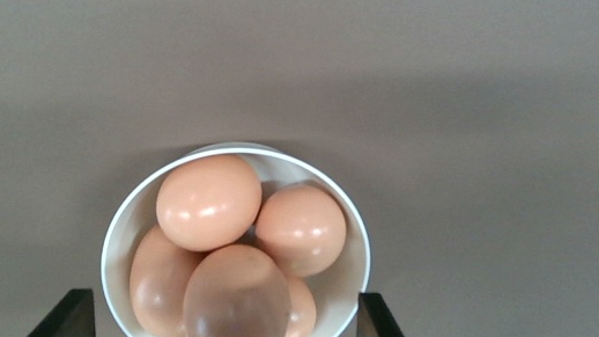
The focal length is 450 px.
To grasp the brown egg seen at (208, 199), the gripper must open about 4.6 cm.
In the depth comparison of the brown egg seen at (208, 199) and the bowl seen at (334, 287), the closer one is the brown egg.
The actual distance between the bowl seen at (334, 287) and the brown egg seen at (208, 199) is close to 7.8 cm.
